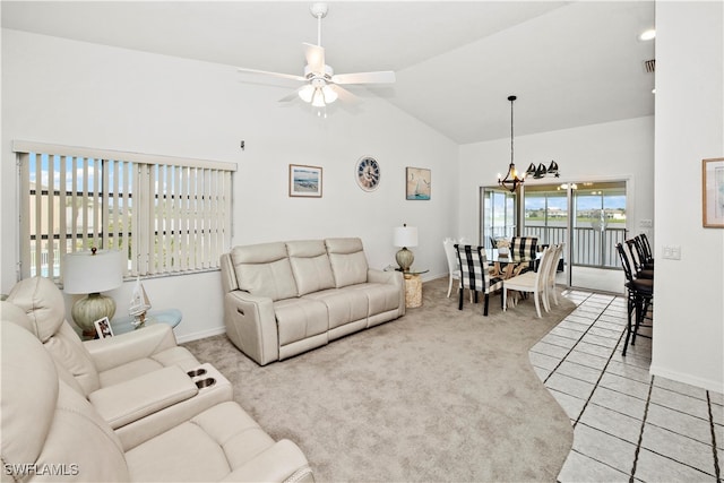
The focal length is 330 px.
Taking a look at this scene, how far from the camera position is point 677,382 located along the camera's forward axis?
8.79ft

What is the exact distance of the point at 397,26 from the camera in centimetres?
328

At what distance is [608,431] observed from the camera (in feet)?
6.90

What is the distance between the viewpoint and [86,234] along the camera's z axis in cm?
300

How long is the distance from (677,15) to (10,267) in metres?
5.78

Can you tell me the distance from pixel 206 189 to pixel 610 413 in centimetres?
415

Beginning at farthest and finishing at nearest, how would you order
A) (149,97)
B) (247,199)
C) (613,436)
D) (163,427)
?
1. (247,199)
2. (149,97)
3. (613,436)
4. (163,427)

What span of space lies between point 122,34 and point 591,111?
6120mm

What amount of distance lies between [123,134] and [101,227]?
0.92 metres

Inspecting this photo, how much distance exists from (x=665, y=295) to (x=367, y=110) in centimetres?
433

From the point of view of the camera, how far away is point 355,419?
2246mm

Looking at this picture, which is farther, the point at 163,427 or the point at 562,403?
the point at 562,403

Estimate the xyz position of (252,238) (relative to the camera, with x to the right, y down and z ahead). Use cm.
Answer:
(-136, -4, 405)

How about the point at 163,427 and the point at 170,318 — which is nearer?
the point at 163,427

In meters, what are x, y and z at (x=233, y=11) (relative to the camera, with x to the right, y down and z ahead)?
(-1.10, -1.97, 2.79)

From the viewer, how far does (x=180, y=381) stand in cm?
162

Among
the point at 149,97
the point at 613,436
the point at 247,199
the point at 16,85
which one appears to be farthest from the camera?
the point at 247,199

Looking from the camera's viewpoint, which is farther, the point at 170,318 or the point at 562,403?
the point at 170,318

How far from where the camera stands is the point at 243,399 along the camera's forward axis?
248 centimetres

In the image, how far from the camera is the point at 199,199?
3617 millimetres

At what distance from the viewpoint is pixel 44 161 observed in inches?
110

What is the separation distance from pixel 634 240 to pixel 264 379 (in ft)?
15.4

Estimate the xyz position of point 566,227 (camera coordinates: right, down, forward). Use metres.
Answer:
(4.08, -0.27, 6.50)
